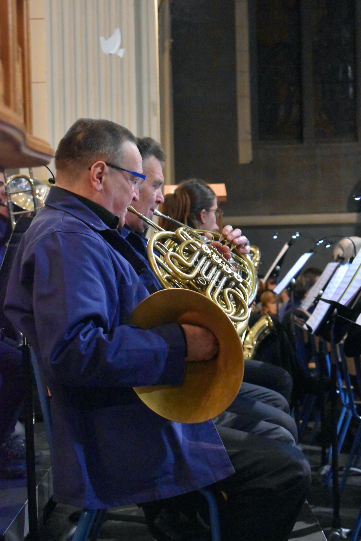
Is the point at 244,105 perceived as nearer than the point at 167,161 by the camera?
No

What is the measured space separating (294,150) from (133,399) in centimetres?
883

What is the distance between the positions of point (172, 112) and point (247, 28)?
6.70 ft

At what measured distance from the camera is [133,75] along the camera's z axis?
379 centimetres

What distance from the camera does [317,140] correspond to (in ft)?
31.1

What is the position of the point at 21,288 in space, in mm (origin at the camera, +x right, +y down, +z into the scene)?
(-360, 40, 1198)

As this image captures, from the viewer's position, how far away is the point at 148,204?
6.80ft

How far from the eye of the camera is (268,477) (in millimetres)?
1287

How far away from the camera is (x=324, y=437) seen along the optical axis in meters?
2.79

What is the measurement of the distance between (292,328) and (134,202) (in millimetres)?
1770

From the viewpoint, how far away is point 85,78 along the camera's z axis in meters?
3.76

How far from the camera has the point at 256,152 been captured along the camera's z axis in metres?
9.33

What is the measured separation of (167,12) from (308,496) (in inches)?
331

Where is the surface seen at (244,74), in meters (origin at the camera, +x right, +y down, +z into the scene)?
(1.14, -3.49, 9.45)

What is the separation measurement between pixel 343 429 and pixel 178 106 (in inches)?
299

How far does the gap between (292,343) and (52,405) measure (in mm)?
2371

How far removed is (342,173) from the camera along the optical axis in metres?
9.15

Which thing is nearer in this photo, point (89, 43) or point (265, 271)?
point (89, 43)

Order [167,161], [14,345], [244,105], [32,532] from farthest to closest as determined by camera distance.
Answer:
1. [244,105]
2. [167,161]
3. [14,345]
4. [32,532]

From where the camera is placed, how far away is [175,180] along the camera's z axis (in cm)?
921

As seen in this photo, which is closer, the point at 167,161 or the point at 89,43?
the point at 89,43

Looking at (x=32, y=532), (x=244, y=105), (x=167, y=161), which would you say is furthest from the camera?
(x=244, y=105)

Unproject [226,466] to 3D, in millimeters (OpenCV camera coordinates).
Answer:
(106, 447, 1206)
